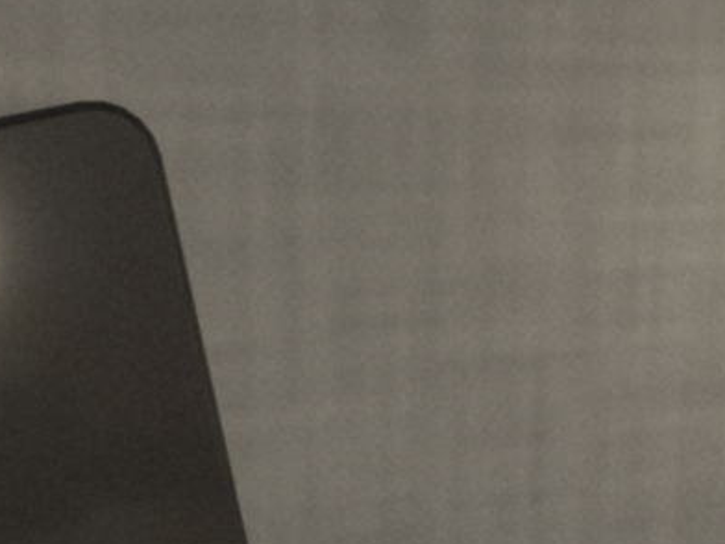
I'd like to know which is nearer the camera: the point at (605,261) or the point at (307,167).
point at (307,167)

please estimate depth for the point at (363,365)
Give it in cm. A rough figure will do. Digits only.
17

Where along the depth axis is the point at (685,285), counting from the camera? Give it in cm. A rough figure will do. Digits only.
19

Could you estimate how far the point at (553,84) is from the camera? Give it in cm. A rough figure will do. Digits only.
18

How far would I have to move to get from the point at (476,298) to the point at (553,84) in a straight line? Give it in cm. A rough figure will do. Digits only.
4

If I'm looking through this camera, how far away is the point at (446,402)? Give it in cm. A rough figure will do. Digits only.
17

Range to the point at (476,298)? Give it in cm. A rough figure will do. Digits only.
17

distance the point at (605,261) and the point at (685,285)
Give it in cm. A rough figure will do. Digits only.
2

